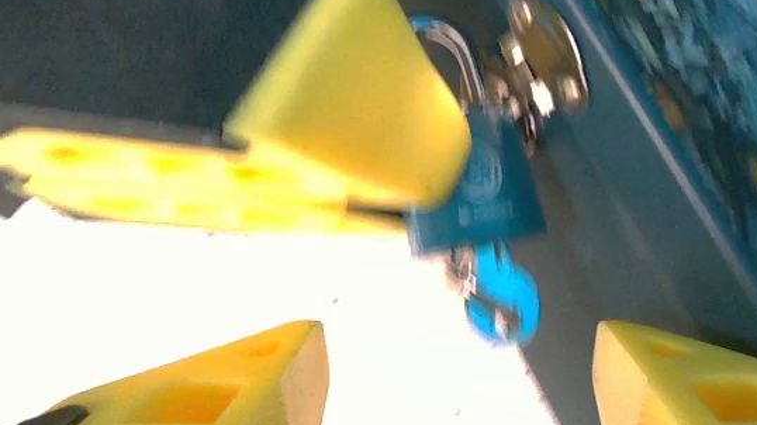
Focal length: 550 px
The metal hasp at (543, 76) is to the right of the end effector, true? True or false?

true

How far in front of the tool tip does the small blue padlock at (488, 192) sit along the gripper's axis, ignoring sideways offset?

~0.5 inches

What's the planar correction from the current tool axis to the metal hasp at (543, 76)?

right by 0.6 inches, up by 1.6 inches

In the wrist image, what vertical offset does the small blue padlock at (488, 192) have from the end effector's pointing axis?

up by 0.9 inches

